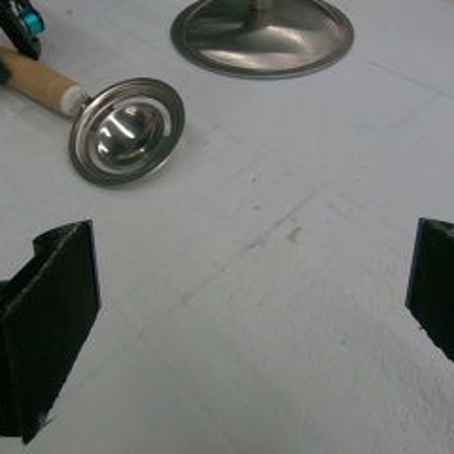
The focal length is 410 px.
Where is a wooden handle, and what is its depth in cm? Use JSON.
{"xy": [34, 80], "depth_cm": 26.8}
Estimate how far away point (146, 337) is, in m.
0.169
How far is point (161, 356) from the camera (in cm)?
16.3
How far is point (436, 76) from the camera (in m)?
0.284
